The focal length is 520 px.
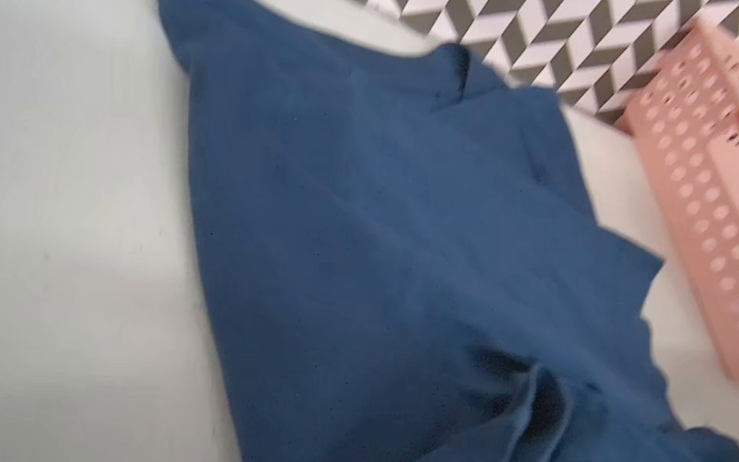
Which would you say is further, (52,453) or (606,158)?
(606,158)

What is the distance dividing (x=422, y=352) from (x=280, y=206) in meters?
0.079

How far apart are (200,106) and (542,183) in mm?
208

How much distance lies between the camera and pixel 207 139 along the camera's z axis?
0.689ft

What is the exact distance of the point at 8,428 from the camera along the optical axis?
138 millimetres

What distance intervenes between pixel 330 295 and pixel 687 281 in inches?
11.99

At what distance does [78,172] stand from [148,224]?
1.16 inches

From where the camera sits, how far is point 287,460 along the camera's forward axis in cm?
16.4

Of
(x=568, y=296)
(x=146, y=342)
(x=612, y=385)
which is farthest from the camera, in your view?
(x=568, y=296)

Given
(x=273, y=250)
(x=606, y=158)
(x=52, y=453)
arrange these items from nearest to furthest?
(x=52, y=453) < (x=273, y=250) < (x=606, y=158)

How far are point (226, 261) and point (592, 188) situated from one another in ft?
0.944

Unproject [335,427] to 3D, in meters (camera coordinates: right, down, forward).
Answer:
(-0.012, 0.065, 0.177)

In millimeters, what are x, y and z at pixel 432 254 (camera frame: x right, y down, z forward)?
(29, 11, 237)

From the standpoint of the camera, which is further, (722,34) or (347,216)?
(722,34)

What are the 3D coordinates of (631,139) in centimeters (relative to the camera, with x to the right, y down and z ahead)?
(22.5, -7.1, 45.4)

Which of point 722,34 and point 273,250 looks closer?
point 273,250

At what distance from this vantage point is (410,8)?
37.4 centimetres

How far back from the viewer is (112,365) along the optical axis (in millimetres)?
160

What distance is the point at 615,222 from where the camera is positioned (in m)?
0.369

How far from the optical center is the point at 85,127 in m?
0.199

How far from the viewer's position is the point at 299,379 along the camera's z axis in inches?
7.07

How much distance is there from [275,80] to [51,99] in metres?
0.091

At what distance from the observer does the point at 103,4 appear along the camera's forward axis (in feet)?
0.777
